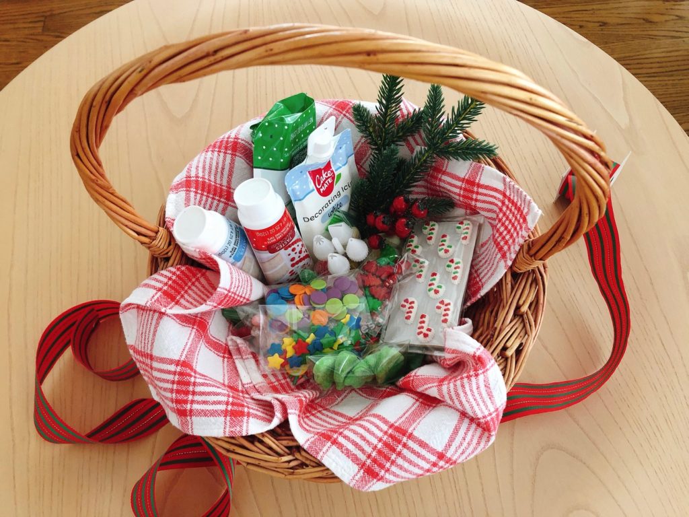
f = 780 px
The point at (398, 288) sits 706 mm from the camera.
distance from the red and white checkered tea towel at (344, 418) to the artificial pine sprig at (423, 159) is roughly 233 mm
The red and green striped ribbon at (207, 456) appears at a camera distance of 687 mm.
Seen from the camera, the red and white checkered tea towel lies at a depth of 652 mm.
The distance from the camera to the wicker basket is 522 mm.
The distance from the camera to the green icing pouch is 690 mm.
